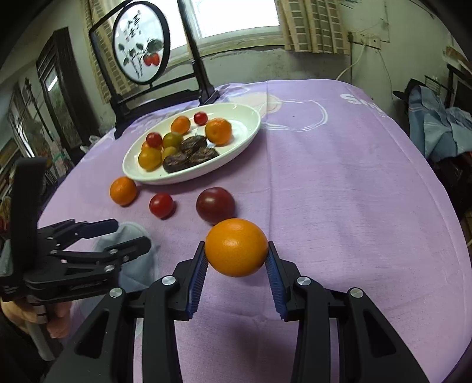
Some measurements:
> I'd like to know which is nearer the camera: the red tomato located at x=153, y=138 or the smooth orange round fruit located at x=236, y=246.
the smooth orange round fruit
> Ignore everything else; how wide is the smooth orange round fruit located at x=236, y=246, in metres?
0.04 m
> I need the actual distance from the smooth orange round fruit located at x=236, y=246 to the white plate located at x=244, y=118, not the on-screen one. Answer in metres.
0.28 m
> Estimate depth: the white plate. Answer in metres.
0.31 m
